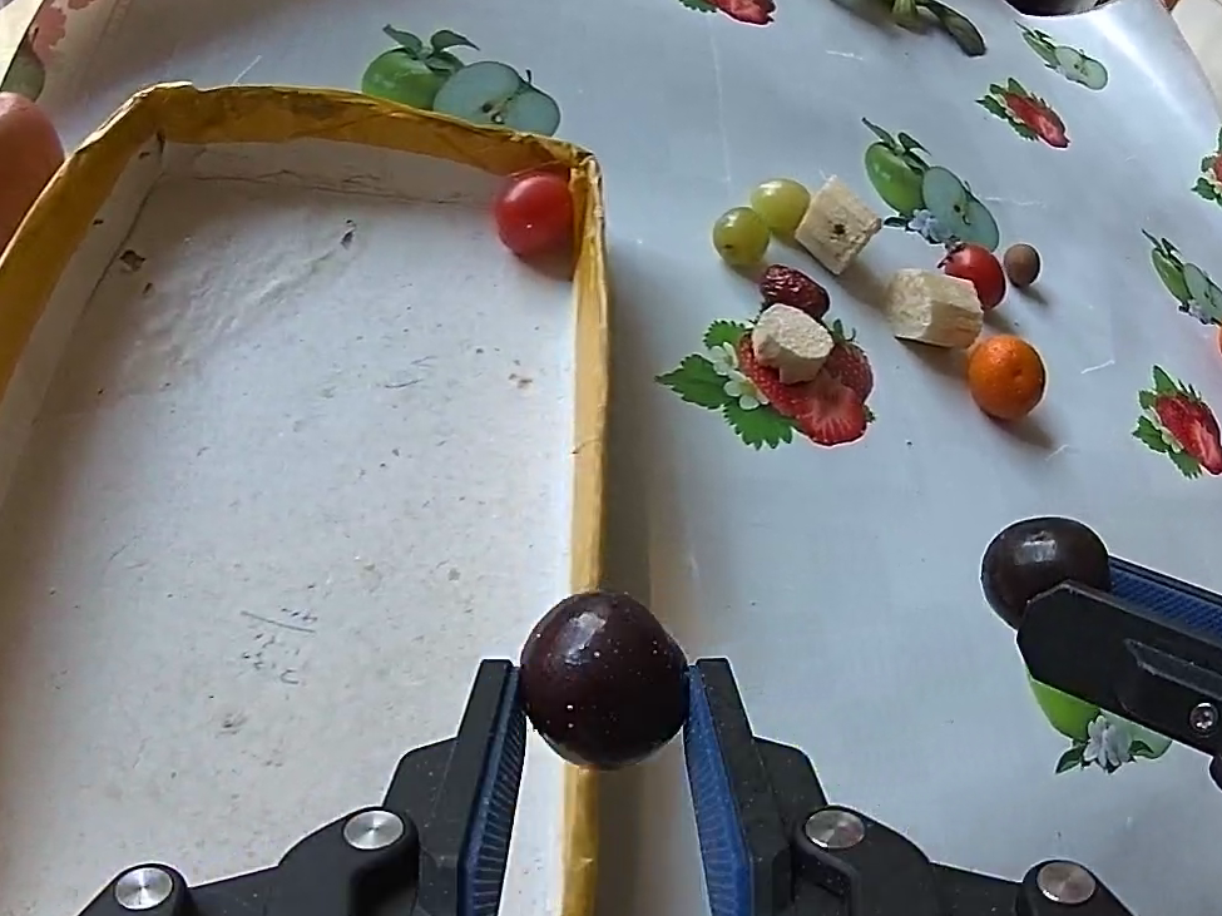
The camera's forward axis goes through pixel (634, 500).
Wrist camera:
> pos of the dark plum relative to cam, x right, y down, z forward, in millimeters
(0, 31, 110)
